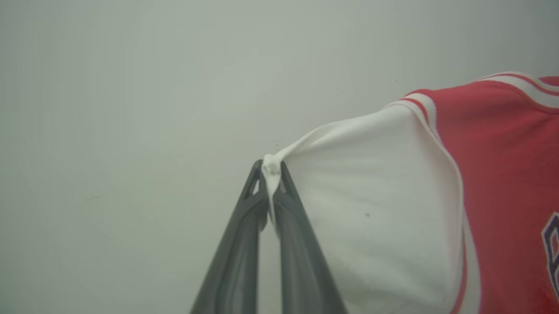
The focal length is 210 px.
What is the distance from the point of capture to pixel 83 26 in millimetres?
429

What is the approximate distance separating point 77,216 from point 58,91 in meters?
0.268

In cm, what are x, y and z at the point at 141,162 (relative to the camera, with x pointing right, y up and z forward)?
(-31.0, -2.6, 47.8)

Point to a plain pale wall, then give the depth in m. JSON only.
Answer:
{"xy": [130, 109], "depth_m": 0.480}

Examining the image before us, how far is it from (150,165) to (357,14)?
65.5 centimetres

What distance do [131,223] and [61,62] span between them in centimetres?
36.9

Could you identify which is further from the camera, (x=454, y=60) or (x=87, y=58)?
(x=454, y=60)

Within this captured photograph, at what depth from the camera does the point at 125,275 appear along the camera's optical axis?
1.480 feet

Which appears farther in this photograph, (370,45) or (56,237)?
(370,45)

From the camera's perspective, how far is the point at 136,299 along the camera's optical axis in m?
0.449

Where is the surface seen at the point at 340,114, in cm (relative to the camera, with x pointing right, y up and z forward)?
(16.1, 9.8, 55.7)

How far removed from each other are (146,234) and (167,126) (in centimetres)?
24.8

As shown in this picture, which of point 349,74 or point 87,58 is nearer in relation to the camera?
point 87,58

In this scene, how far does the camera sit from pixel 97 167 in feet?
1.515

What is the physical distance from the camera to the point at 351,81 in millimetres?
566

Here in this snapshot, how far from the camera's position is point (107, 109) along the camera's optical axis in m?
0.471

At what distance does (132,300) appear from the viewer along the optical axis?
0.448 metres

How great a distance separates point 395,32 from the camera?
59.2cm
